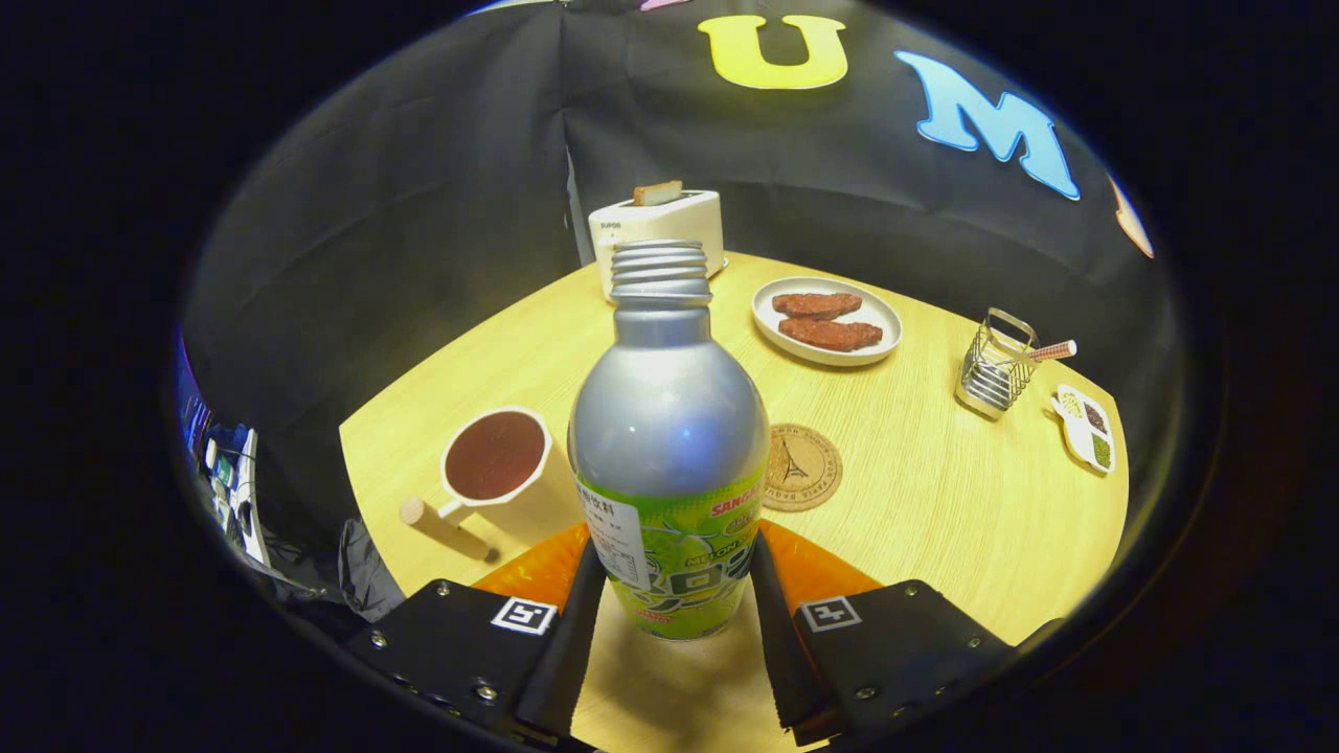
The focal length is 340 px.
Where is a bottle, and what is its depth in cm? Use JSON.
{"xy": [666, 430], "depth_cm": 7.9}
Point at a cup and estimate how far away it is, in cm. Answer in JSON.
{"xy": [504, 472], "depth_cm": 25.1}
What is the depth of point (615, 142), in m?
0.644
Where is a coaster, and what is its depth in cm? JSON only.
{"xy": [807, 461], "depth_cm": 25.9}
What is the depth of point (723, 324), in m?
0.443
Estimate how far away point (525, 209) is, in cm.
77.3
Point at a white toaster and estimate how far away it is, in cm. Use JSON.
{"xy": [685, 218], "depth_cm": 43.1}
